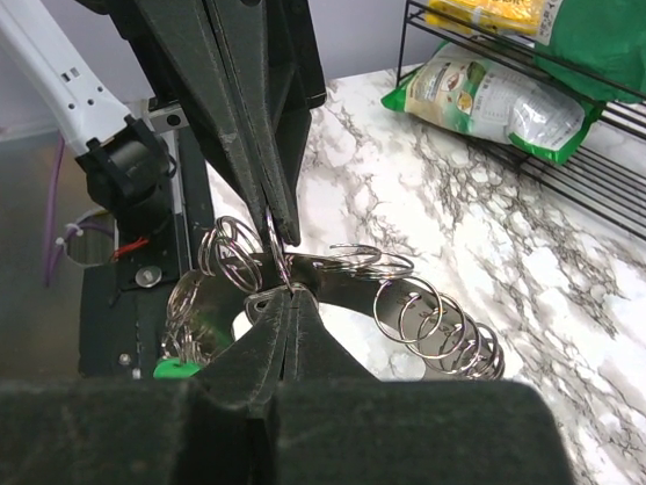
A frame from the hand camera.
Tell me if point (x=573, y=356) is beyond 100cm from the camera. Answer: no
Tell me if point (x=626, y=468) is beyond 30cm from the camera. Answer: yes
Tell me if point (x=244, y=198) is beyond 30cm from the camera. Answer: no
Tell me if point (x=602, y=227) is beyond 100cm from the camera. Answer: no
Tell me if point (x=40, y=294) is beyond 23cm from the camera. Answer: yes
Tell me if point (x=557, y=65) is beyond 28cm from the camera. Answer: yes
